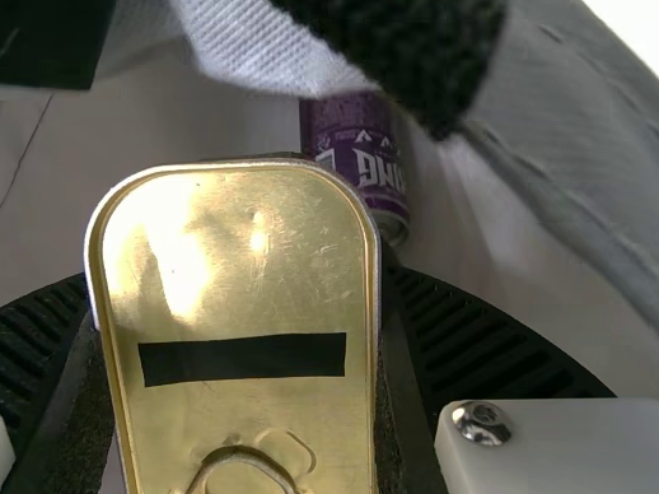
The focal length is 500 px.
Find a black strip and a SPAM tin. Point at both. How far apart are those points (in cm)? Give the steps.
Black strip: pixel (242, 359), depth ≈ 9.7 cm
SPAM tin: pixel (239, 282), depth ≈ 9.4 cm
Gap across the image ≈ 1.5 cm
Depth gap = 9.7 - 9.4 = 0.3 cm
Distance = sqrt(gap across the image^2 + depth gap^2) = sqrt(1.5^2 + 0.3^2) = 1.5 cm
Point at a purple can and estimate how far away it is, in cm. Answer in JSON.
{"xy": [358, 161], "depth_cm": 25.3}
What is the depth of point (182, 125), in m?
0.355
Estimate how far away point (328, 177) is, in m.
0.091
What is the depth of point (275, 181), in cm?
9.1
